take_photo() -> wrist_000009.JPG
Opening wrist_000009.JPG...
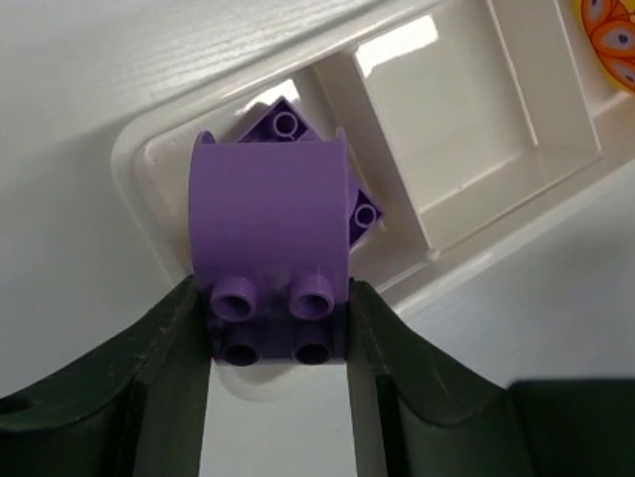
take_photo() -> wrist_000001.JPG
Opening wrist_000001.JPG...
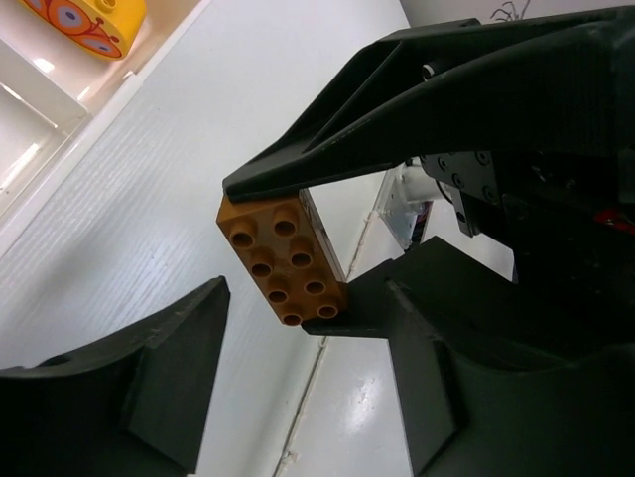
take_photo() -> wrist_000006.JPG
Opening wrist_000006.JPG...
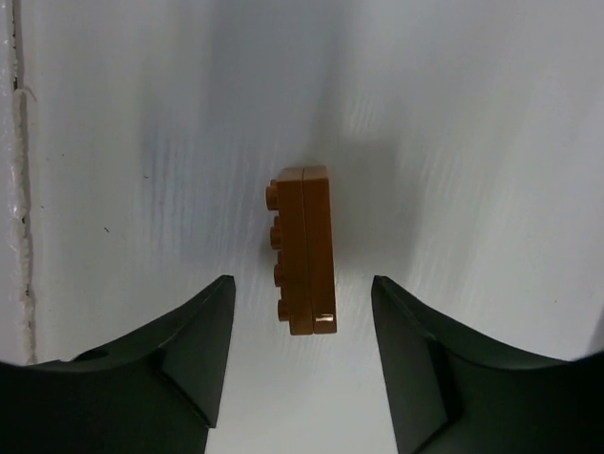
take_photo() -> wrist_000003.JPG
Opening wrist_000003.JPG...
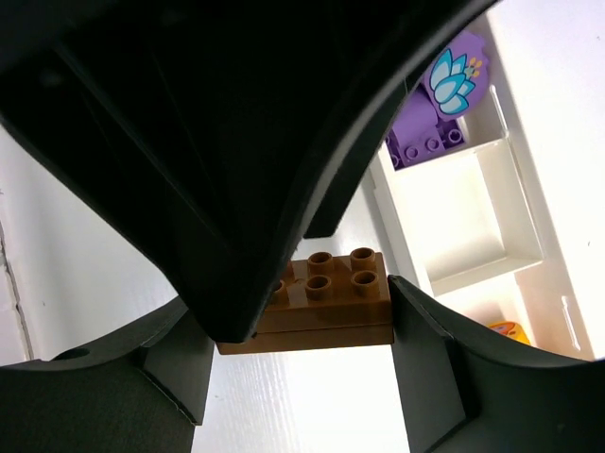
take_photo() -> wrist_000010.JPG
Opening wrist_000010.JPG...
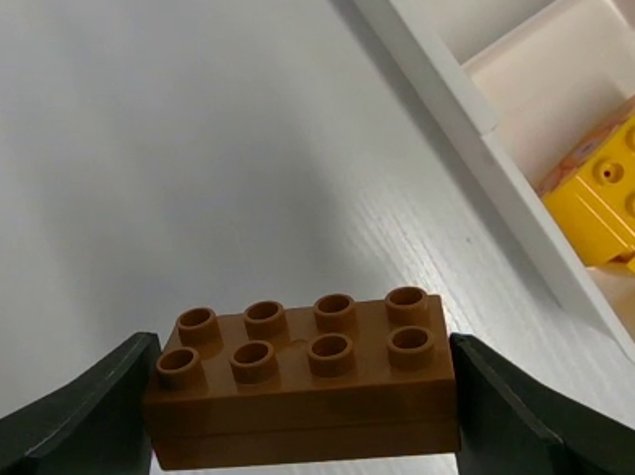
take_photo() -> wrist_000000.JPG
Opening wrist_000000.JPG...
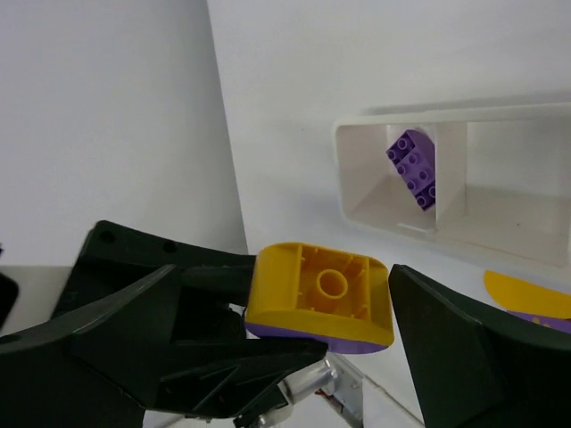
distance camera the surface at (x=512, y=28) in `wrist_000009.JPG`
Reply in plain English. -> I'd say 10.1 in.
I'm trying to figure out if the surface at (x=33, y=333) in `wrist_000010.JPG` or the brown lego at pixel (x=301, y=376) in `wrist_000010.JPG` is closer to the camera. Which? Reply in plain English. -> Looks like the brown lego at pixel (x=301, y=376) in `wrist_000010.JPG`.
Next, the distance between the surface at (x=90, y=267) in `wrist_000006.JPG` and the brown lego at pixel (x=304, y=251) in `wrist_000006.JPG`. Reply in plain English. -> roughly 4.1 in
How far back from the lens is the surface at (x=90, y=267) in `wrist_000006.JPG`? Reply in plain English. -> Somewhere near 6.8 in.
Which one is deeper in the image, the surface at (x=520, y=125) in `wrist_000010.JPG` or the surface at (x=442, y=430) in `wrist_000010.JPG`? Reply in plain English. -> The surface at (x=520, y=125) in `wrist_000010.JPG` is the farther one.
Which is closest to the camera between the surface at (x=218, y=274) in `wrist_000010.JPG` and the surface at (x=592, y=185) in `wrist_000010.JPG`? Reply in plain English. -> Closer: the surface at (x=592, y=185) in `wrist_000010.JPG`
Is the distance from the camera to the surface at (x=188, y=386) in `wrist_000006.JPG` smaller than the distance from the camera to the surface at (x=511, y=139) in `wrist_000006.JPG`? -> yes
